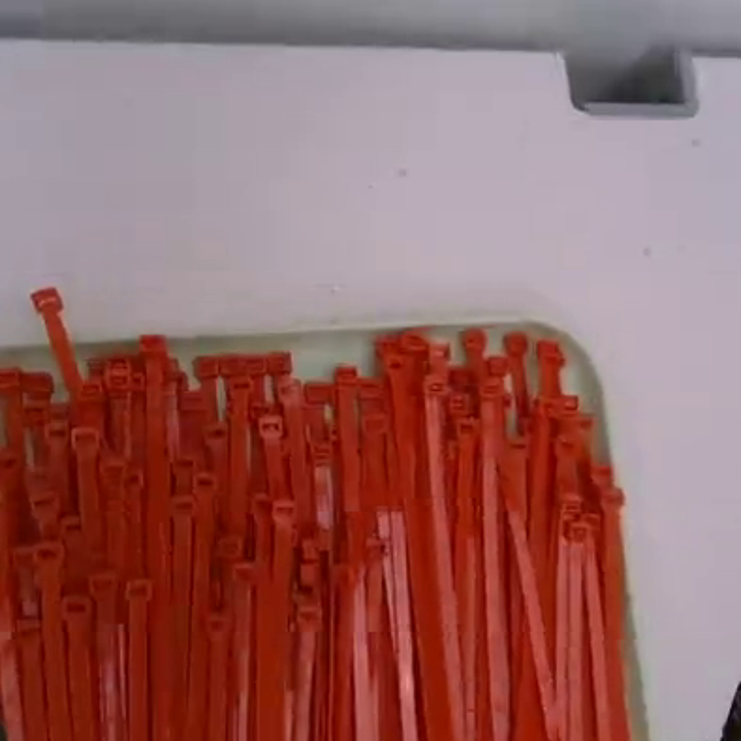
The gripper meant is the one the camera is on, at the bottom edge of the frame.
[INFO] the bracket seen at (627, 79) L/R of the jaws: Right
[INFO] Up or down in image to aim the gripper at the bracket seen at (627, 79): Up
